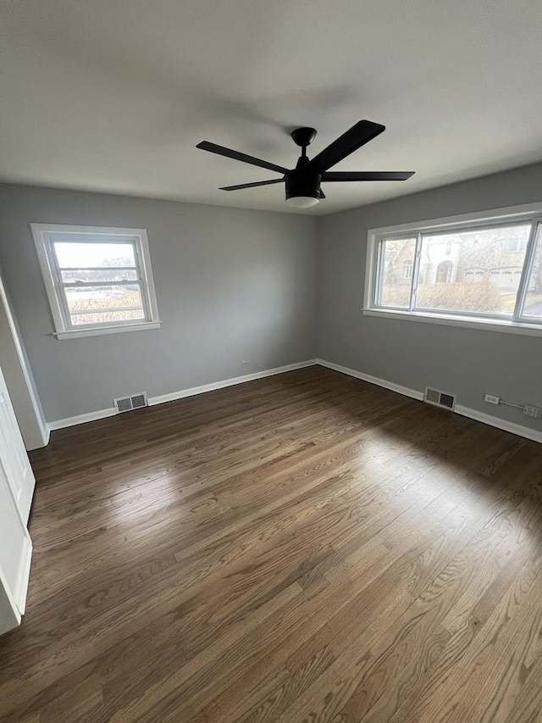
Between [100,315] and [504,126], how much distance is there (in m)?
3.75

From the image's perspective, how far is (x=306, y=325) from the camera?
4.74 meters

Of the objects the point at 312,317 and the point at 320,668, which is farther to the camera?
the point at 312,317

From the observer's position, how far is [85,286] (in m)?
2.99

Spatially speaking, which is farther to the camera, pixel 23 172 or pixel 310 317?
pixel 310 317

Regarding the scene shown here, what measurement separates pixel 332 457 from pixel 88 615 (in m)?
1.85

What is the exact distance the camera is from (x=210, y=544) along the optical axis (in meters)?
1.70

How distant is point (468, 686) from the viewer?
1098 millimetres

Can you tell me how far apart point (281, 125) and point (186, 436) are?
8.69 feet

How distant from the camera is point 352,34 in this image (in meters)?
1.03

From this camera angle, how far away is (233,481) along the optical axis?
2.23 meters

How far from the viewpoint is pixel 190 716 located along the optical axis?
1031 mm

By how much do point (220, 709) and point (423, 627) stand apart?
3.02ft

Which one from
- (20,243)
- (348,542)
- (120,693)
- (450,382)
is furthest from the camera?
(450,382)

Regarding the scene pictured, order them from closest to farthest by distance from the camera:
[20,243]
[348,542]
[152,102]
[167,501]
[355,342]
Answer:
[152,102] < [348,542] < [167,501] < [20,243] < [355,342]

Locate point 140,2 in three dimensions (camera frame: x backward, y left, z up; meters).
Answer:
(-0.89, 0.41, 1.14)

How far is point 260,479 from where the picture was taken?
223 centimetres

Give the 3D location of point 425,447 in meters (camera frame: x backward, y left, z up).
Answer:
(-2.56, -1.42, -0.79)

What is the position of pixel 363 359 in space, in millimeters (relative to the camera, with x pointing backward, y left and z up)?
(-4125, -1369, 25)

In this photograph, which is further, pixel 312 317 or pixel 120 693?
pixel 312 317

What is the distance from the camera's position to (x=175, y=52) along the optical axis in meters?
1.10

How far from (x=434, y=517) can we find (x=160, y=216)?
3797 millimetres

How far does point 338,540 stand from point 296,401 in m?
1.95
